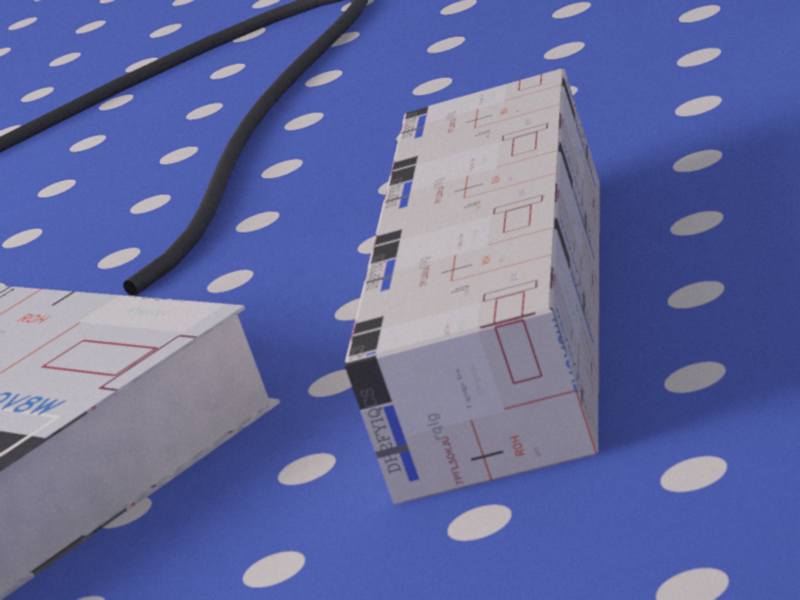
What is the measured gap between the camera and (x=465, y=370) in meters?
0.551

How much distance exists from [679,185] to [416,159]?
0.082 meters

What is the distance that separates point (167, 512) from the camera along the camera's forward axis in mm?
604

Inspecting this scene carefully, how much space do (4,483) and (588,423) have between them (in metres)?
0.146

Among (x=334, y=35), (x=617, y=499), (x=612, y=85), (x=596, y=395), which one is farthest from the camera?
(x=334, y=35)

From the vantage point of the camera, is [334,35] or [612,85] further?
[334,35]

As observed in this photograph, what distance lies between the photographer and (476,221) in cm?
61.1

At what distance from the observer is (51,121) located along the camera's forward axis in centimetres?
99.2

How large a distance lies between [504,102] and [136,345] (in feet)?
0.448

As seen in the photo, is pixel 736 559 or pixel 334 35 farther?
pixel 334 35

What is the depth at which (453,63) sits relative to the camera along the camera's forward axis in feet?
2.929

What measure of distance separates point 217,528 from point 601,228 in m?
0.164

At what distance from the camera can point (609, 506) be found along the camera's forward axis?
53.2 centimetres

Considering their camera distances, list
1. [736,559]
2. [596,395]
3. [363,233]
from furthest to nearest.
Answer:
[363,233] > [596,395] > [736,559]

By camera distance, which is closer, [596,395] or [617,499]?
[617,499]

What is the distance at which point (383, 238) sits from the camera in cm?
62.2

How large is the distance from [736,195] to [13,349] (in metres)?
0.207

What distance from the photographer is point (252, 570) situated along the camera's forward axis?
55.9 centimetres

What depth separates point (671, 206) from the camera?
68.8 centimetres

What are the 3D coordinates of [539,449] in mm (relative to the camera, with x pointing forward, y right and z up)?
(557, 32, -35)

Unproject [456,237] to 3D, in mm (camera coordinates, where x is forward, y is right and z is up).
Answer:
(605, 14, 16)

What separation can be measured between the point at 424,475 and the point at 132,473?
0.091m

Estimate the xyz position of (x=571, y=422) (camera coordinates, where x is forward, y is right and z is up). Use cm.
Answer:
(55.4, 4.0, -2.8)
